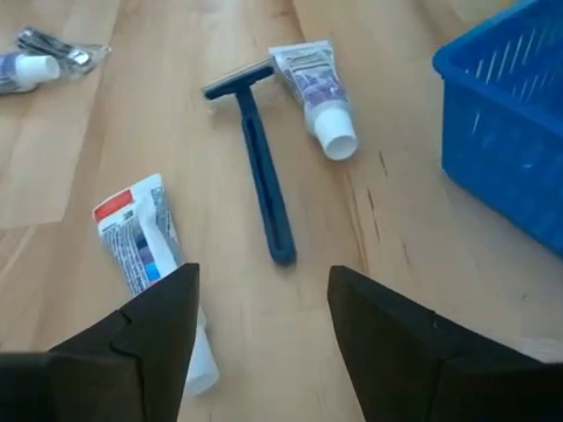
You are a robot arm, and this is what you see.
If the red-and-blue tube at <143, 245> and the white tube at <316, 87> traded places, would the white tube at <316, 87> then be on the right or left of the red-and-blue tube at <143, 245> in the photo? Answer: Left
Knock the red-and-blue tube at <143, 245> into the white tube at <316, 87>: which way does the white tube at <316, 87> go on camera, right or left? Answer: Right
Suppose you tipped the photo onto its side so its top edge faced right. Which of the dark blue razor at <259, 158> or the white tube at <316, 87> would sit nearer the right edge? Answer: The white tube
